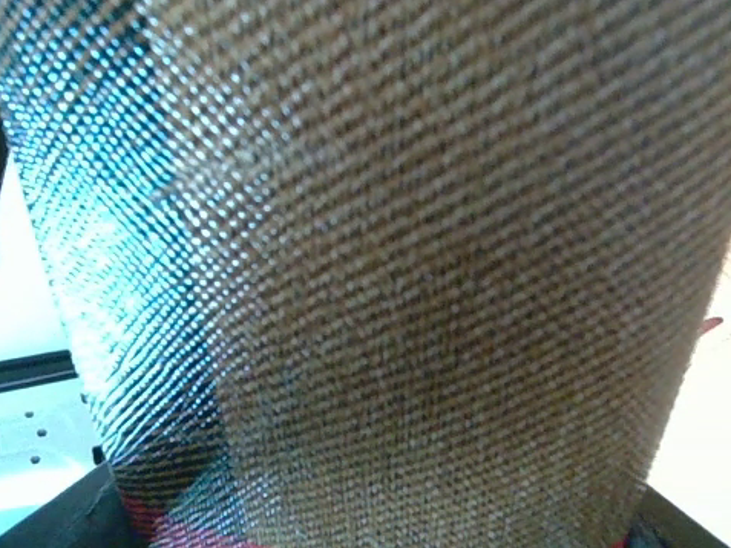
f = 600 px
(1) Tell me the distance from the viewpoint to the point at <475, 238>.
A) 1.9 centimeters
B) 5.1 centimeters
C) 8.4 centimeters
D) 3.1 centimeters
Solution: B)
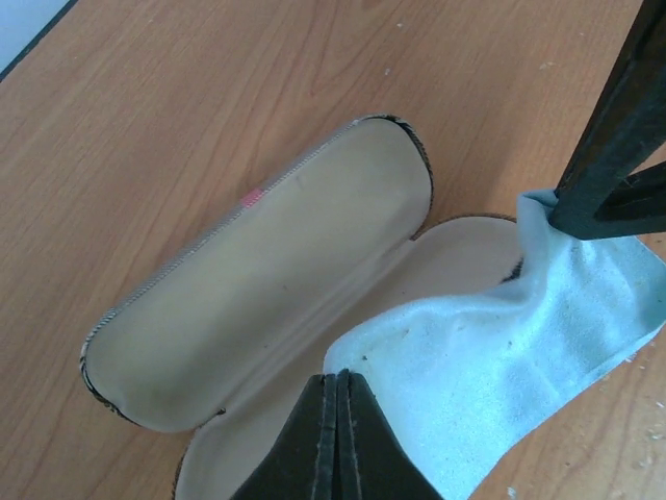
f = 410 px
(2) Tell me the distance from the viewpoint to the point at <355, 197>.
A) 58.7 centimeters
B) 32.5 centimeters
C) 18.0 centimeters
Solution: C)
